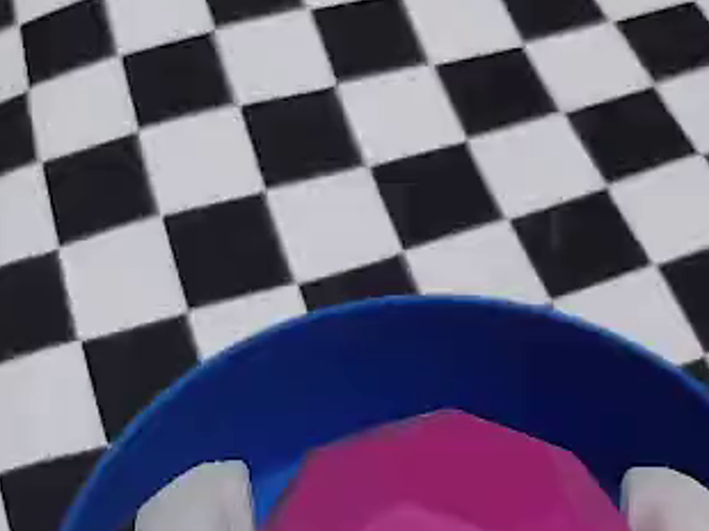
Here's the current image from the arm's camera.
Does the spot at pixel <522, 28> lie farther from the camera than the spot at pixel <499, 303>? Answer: Yes.
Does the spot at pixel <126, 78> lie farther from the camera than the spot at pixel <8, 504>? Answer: Yes.
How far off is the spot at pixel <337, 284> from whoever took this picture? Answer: 8.6 inches.
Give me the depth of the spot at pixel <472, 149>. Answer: 9.2 inches.
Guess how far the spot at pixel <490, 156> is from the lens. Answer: 9.1 inches.
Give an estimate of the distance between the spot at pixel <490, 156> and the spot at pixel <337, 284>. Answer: 1.5 inches.
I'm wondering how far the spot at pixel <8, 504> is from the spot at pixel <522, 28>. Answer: 5.4 inches.
